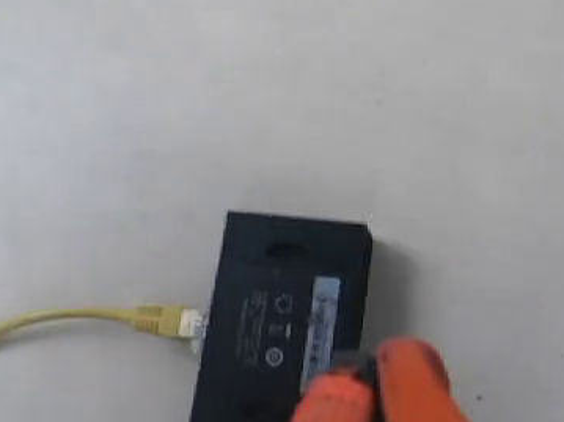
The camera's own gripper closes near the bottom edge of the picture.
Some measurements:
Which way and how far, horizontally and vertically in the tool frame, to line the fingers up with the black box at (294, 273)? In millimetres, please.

left by 27 mm and down by 46 mm

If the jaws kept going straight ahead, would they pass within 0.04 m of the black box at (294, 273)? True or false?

false

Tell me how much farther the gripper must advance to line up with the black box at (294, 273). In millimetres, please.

148 mm

